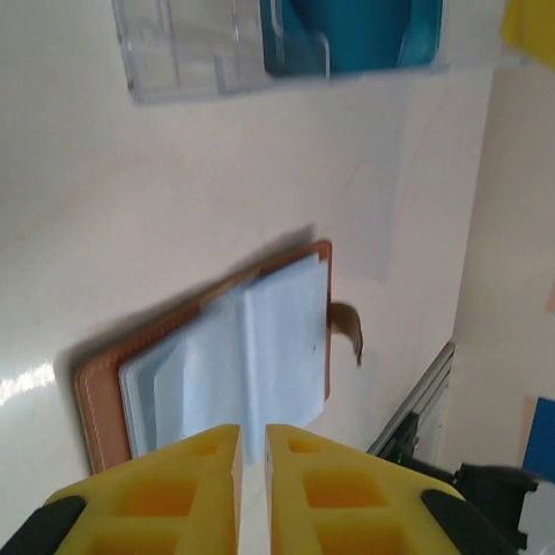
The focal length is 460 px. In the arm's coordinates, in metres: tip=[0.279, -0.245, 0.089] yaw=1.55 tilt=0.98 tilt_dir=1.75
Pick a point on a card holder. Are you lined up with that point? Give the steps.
Card holder: at (222, 360)
Where the gripper would land, going straight down: (46, 356)
Offset right in the image ≈ 0.075 m
Offset up in the image ≈ -0.030 m
Image right, in the arm's axes = (cos(yaw), sin(yaw)) = (cos(1.55), sin(1.55)) = (0.021, 1.000)
Image up, in the arm's axes = (-sin(yaw), cos(yaw)) = (-1.000, 0.021)
Move = offset right × image right + offset up × image up = 0.075 × (0.021, 1.000) + (-0.030) × (-1.000, 0.021) = (0.032, 0.074) m
Target = tip + move = (0.279, -0.245) + (0.032, 0.074) = (0.311, -0.171) m
Distance to move = √(0.032² + 0.074²) = 0.081 m
Lined up (within 0.02 m)? 0.081 ≥ 0.02, so no
